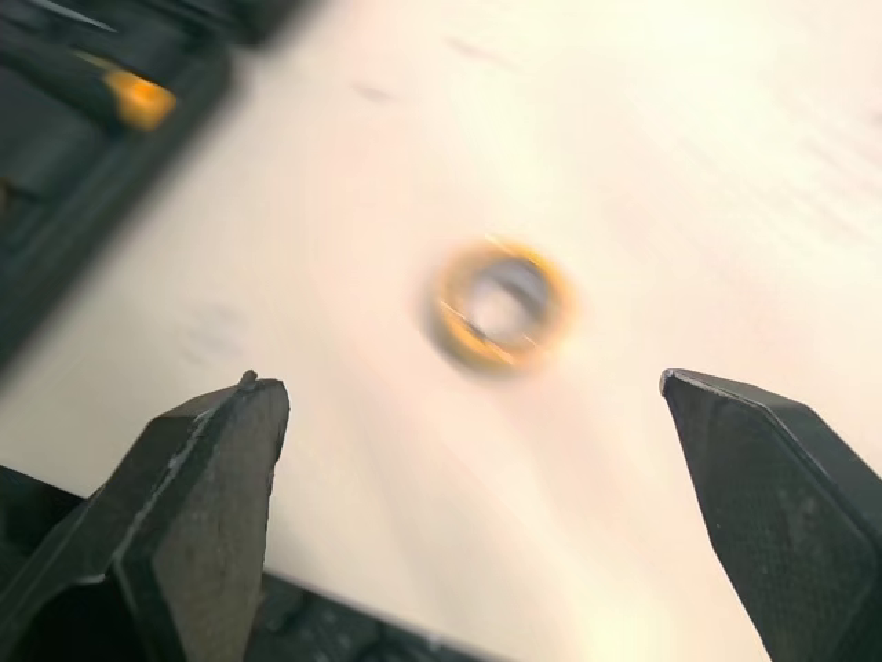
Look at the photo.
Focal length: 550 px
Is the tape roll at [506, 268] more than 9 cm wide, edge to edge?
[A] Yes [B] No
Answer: B
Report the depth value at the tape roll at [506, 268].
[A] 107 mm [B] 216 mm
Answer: B
